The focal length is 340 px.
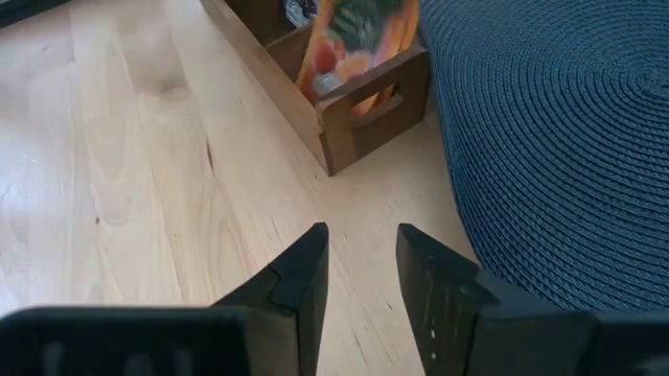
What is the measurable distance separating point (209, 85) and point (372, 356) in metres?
0.24

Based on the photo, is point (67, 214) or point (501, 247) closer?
point (501, 247)

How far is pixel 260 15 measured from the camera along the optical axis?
0.925ft

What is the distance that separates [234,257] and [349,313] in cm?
8.0

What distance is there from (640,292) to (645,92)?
0.14 metres

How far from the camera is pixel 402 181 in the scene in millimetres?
220

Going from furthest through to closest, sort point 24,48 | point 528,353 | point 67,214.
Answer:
point 24,48 > point 67,214 > point 528,353

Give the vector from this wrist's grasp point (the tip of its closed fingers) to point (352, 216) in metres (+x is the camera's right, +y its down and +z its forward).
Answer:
(0.001, 0.000, 0.104)

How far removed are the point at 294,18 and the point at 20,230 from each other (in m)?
0.26

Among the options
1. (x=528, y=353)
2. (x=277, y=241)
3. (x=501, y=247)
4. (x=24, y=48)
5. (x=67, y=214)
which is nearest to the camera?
(x=528, y=353)

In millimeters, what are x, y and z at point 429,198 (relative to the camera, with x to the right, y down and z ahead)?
(60, 7, 212)

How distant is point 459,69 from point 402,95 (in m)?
0.07

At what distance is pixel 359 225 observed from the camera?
21.0 cm

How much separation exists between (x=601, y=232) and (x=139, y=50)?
39.1 cm

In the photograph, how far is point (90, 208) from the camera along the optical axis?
24.4 cm

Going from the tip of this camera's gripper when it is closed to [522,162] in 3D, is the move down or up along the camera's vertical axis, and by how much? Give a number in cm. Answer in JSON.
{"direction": "up", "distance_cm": 3.4}

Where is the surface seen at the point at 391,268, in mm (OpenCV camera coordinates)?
(33, 47, 194)

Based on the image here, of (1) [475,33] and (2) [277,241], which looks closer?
(2) [277,241]

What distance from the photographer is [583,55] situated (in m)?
0.24

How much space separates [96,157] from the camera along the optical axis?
266 millimetres

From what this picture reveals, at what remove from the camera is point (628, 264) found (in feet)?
0.56

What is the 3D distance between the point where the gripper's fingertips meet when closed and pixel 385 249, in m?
0.10

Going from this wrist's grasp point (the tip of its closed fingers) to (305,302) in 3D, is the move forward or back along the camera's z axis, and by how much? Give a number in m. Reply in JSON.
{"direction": "back", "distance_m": 0.045}

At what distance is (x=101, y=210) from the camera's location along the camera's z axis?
0.24 metres

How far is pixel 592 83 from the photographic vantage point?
0.752 ft

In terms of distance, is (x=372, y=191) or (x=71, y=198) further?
(x=71, y=198)

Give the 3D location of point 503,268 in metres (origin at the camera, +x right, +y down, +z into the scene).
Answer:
(0.088, 0.042, 0.174)
